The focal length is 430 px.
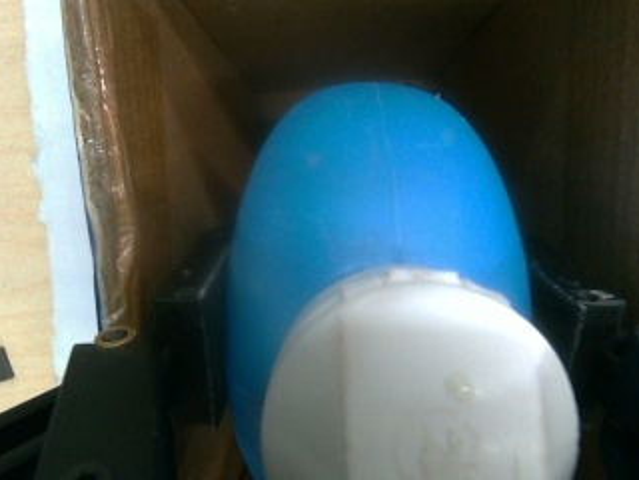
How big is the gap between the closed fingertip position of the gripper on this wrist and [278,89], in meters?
0.13

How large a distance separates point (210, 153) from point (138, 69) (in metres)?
0.05

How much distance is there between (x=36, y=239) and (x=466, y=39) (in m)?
0.25

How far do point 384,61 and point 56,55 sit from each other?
178 millimetres

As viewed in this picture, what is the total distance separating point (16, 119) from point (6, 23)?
0.05 m

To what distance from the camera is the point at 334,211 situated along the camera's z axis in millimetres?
75

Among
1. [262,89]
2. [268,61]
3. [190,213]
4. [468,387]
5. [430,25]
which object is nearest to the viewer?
[468,387]

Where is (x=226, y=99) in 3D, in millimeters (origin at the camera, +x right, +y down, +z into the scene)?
(-33, -50, 154)

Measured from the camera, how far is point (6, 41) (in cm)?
24.3

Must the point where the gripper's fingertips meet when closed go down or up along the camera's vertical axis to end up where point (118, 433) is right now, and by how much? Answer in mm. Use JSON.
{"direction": "down", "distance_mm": 17}

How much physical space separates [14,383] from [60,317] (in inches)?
2.17

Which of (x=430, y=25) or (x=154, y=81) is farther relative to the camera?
(x=430, y=25)

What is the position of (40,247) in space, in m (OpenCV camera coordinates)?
(-0.162, 0.004, 0.250)

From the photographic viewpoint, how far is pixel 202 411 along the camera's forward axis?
7.7 cm

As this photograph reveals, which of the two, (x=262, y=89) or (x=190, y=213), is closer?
(x=190, y=213)

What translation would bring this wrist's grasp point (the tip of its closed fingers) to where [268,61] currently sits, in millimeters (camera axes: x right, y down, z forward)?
(-31, -76, 55)

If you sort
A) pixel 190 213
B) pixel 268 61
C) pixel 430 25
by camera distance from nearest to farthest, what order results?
pixel 190 213
pixel 430 25
pixel 268 61

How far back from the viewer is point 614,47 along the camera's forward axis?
8.2cm

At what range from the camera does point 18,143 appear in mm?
246

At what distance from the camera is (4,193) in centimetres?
24.9

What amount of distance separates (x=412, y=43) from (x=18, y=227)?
0.776 ft

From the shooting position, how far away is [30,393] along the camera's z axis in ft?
0.85

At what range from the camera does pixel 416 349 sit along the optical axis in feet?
0.18

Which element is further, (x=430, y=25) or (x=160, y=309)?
(x=430, y=25)

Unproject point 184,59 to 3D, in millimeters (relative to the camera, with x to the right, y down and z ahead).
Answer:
(-35, -47, 112)

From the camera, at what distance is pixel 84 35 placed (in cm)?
7.2

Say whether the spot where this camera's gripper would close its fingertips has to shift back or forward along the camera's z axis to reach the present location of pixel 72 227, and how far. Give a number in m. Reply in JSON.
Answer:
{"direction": "forward", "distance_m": 0.125}
